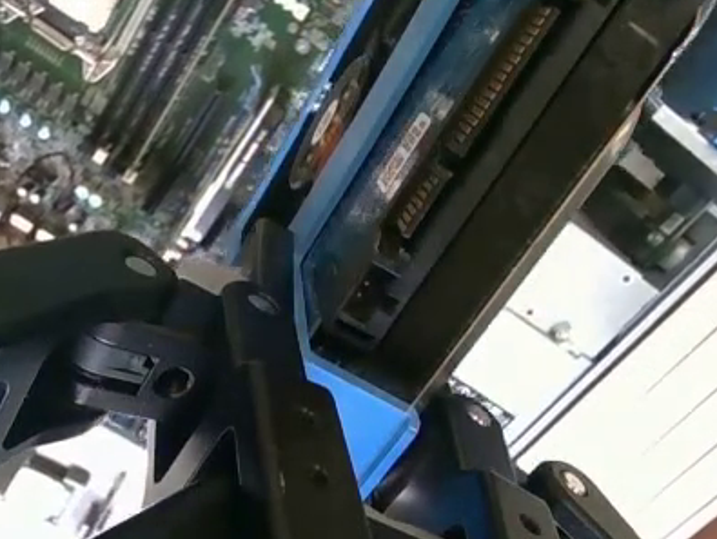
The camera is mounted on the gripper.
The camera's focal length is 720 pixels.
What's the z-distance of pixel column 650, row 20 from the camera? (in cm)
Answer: 11.4
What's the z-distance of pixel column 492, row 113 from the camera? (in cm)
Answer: 12.0
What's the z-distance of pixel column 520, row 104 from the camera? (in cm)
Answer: 11.8
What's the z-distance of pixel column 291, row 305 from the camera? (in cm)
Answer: 11.9
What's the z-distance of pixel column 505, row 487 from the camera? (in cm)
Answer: 9.7
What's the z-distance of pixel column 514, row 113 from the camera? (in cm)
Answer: 11.8
